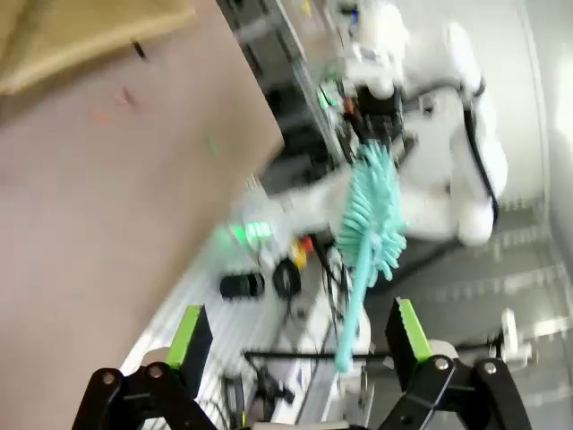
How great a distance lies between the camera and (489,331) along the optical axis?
7.765 ft

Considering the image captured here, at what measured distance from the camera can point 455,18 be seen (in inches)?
103.47

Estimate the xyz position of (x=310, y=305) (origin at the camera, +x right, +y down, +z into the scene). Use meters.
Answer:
(0.084, 0.308, 1.134)

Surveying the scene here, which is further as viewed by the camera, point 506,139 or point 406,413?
point 506,139

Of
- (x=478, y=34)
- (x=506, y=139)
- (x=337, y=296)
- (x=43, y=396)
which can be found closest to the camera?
(x=43, y=396)

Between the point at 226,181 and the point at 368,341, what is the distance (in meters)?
1.158

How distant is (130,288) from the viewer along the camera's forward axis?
1.596ft

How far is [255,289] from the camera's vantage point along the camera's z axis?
88.3 centimetres

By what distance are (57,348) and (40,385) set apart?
0.212ft

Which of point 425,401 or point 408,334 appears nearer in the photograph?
point 425,401

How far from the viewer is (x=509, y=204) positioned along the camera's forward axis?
3.228 m

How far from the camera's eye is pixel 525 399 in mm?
1754

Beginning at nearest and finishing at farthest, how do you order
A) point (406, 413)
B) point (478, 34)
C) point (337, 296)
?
point (406, 413), point (337, 296), point (478, 34)

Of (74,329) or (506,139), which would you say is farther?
(506,139)

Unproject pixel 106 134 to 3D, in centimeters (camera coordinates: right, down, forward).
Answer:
(-30.8, -14.5, 48.3)

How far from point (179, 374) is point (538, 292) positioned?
10.936 ft

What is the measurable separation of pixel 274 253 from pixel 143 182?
1.910ft

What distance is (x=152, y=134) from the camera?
0.576 m

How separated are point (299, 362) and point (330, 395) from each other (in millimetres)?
245

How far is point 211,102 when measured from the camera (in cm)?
74.7

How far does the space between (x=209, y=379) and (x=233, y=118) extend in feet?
2.251

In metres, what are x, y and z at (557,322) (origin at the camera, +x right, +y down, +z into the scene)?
(2.380, 0.906, 2.030)

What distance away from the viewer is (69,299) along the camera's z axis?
386 mm
